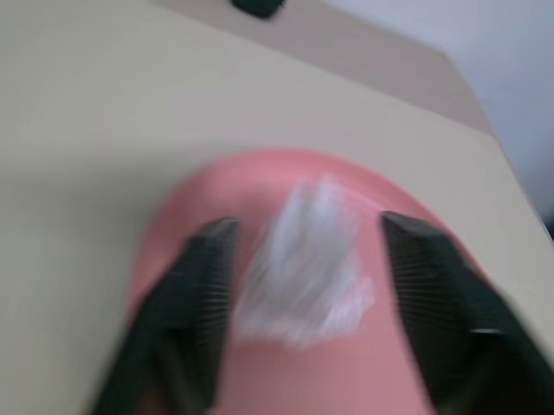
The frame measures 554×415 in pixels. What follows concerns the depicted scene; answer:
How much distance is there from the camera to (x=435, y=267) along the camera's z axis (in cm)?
6.9

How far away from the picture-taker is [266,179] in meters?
0.21

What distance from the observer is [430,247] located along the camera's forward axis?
0.240 ft

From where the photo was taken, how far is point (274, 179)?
21.0 cm

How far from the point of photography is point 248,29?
0.39 meters

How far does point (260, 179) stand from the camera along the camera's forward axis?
0.20m

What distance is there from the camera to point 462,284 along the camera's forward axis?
65mm

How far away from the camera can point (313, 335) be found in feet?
0.46

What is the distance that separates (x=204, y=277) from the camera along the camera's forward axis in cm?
6.9
